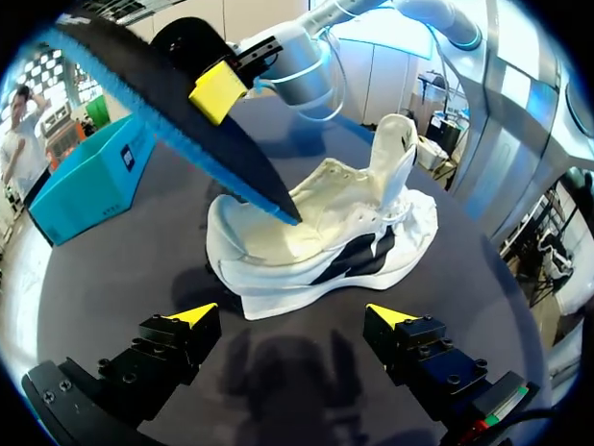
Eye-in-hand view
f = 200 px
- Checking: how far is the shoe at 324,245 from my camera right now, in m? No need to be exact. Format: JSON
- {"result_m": 0.15}
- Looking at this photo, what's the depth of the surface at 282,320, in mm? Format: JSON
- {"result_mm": 194}
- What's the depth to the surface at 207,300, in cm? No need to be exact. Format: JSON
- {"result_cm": 20}
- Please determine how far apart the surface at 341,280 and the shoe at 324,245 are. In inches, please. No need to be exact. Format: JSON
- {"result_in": 3}
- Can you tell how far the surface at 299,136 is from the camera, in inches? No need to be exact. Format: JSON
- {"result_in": 19}
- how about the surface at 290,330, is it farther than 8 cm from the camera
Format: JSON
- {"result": true}
